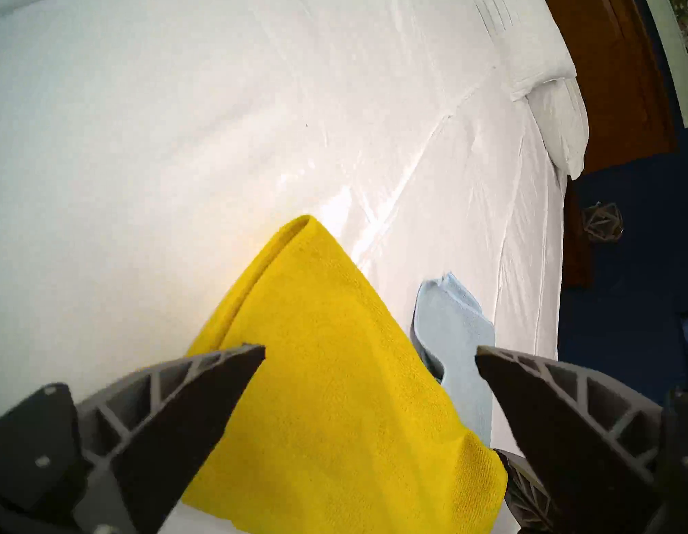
depth separation point (338, 300) to point (457, 242): 22.2 cm.
est. distance point (457, 242) to point (209, 150): 32.7 cm.
point (209, 150)-point (137, 327) closer to camera: Point (137, 327).
point (153, 395) depth value: 6.8 cm.
depth reading for point (571, 429): 6.5 cm.
point (237, 57) distance from lens: 18.1 cm.
